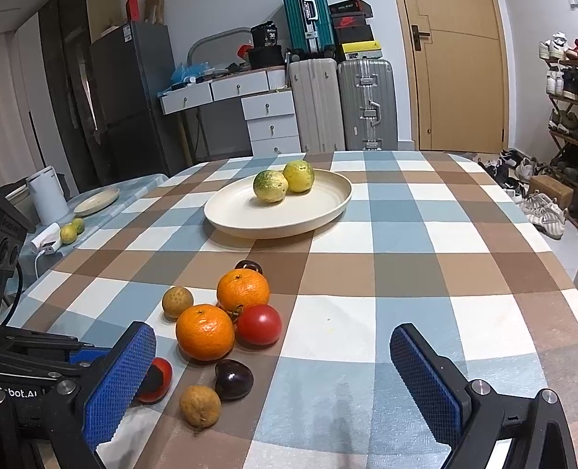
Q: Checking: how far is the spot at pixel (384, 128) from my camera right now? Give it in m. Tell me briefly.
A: The camera is 1.66 metres from the spot at pixel (384, 128).
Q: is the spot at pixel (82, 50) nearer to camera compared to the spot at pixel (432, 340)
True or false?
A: False
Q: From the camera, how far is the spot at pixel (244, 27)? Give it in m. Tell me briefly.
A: I'd estimate 1.84 metres.
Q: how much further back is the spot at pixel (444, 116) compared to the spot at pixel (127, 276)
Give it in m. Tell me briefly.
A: Around 1.66 metres, I think.
